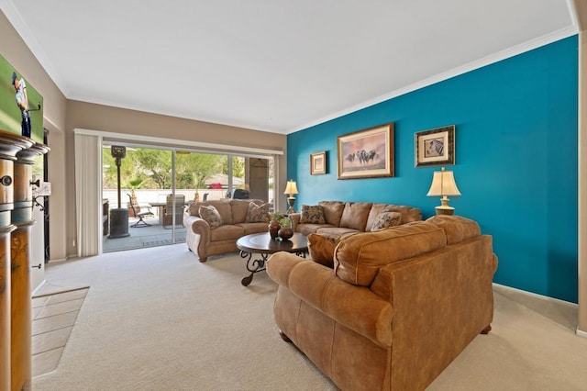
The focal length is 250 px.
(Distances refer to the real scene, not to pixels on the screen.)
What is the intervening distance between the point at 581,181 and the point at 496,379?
5.40 ft

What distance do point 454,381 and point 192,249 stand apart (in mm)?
3904

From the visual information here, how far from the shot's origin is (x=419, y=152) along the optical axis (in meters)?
3.70

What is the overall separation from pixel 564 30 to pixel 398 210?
2.50 m

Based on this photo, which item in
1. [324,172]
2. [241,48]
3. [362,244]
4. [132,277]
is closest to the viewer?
[362,244]

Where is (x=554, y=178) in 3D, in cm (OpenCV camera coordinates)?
(266, -17, 252)

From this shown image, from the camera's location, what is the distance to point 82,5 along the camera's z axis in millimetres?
2125

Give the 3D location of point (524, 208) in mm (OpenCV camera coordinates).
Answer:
(2548, 147, 2730)

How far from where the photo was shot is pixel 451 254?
1493 mm

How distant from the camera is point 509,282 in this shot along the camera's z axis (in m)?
2.88

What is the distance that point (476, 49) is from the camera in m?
2.77

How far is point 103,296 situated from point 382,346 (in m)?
2.93

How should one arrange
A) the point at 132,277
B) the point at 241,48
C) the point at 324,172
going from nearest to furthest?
1. the point at 241,48
2. the point at 132,277
3. the point at 324,172

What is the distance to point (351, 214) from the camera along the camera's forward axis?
174 inches

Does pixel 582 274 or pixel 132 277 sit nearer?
pixel 582 274

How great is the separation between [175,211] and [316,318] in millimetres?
4798

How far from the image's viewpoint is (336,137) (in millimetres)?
5234

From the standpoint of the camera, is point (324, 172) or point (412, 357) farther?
point (324, 172)

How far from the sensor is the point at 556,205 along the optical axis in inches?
99.2

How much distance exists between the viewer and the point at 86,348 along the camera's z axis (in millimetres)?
1811

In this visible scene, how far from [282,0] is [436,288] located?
240 centimetres

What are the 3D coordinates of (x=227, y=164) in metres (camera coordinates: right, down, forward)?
(-1.61, -0.74, 5.99)

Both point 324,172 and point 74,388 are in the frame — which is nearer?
point 74,388
